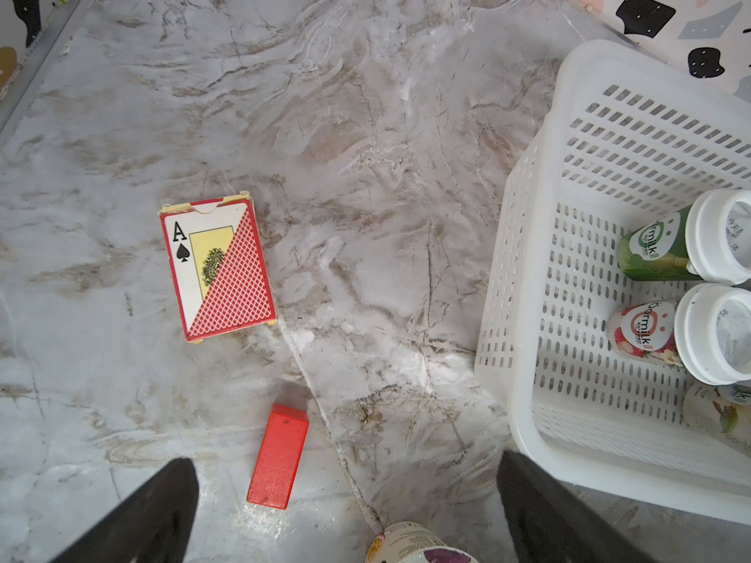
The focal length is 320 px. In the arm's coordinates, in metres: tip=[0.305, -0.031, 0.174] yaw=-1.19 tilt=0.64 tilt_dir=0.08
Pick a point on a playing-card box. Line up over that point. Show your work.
Playing-card box: pixel (220, 276)
Where the gripper would land: (306, 389)
Error right in the picture ≈ -0.065 m
Error up in the picture ≈ 0.079 m
Picture right, in the arm's axes = (cos(yaw), sin(yaw)) = (cos(-1.19), sin(-1.19)) = (0.372, -0.928)
Picture up, in the arm's axes = (-sin(yaw), cos(yaw)) = (0.928, 0.372)
Move = error right * picture right + error up * picture up = -0.065 * (0.372, -0.928) + 0.079 * (0.928, 0.372) = (0.049, 0.090) m
Target = tip + move = (0.305, -0.031) + (0.049, 0.090) = (0.354, 0.059) m
Distance to move = sqrt(0.049^2 + 0.090^2) = 0.102 m
Lined up before moving (within 0.02 m)? 0.102 >= 0.02, so no
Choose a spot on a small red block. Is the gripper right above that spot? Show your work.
Small red block: pixel (289, 423)
Where the gripper would land: (306, 389)
Error right in the picture ≈ -0.014 m
Error up in the picture ≈ -0.017 m
Picture right, in the arm's axes = (cos(yaw), sin(yaw)) = (cos(-1.19), sin(-1.19)) = (0.372, -0.928)
Picture up, in the arm's axes = (-sin(yaw), cos(yaw)) = (0.928, 0.372)
Move = error right * picture right + error up * picture up = -0.014 * (0.372, -0.928) + (-0.017) * (0.928, 0.372) = (-0.021, 0.007) m
Target = tip + move = (0.305, -0.031) + (-0.021, 0.007) = (0.284, -0.024) m
Distance to move = sqrt((-0.021)^2 + 0.007^2) = 0.022 m
Lined up (within 0.02 m)? 0.022 >= 0.02, so no
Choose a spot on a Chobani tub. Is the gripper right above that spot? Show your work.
Chobani tub: pixel (405, 544)
Where the gripper would land: (306, 389)
Error right in the picture ≈ 0.066 m
Error up in the picture ≈ -0.095 m
Picture right, in the arm's axes = (cos(yaw), sin(yaw)) = (cos(-1.19), sin(-1.19)) = (0.372, -0.928)
Picture up, in the arm's axes = (-sin(yaw), cos(yaw)) = (0.928, 0.372)
Move = error right * picture right + error up * picture up = 0.066 * (0.372, -0.928) + (-0.095) * (0.928, 0.372) = (-0.064, -0.097) m
Target = tip + move = (0.305, -0.031) + (-0.064, -0.097) = (0.241, -0.128) m
Distance to move = sqrt((-0.064)^2 + (-0.097)^2) = 0.116 m
Lined up (within 0.02 m)? 0.116 >= 0.02, so no
